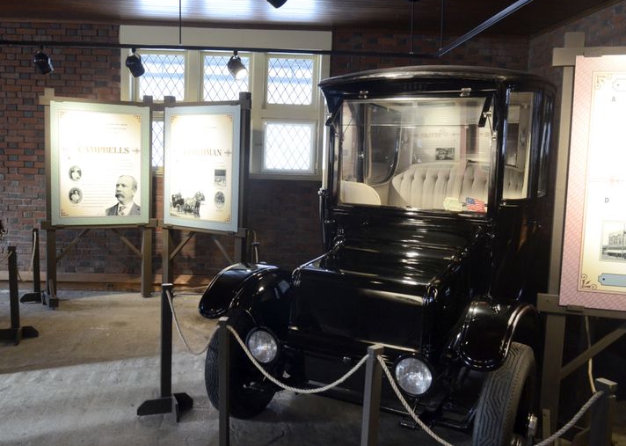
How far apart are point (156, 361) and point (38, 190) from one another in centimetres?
358

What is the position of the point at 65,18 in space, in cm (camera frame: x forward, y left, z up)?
(663, 279, 229)

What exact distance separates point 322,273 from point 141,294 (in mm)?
3952

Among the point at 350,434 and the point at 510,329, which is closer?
the point at 510,329

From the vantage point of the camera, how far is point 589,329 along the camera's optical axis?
3.26 m

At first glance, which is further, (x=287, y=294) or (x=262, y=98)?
(x=262, y=98)

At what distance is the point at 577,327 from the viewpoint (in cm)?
542

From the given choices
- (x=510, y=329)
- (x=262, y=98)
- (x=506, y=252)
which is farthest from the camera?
(x=262, y=98)

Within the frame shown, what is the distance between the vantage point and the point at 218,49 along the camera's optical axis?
19.4 feet

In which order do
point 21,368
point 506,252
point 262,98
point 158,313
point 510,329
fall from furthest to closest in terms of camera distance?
point 262,98 > point 158,313 > point 21,368 > point 506,252 > point 510,329

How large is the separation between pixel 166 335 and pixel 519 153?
2284 millimetres

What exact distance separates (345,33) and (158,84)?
7.37 ft

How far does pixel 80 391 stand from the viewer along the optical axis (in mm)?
3749

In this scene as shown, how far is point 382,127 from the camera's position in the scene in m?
3.58

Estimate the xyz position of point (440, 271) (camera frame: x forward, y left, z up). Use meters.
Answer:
(2.97, -0.64, -0.25)

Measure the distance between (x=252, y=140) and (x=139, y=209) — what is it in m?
1.53

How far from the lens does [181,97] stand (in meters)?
6.85

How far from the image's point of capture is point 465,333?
101 inches

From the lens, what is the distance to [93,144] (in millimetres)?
6019

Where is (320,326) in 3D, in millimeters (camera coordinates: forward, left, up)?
(2928, -37, -520)

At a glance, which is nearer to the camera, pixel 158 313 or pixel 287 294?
pixel 287 294

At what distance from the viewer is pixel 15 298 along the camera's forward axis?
476cm

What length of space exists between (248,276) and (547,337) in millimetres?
1656
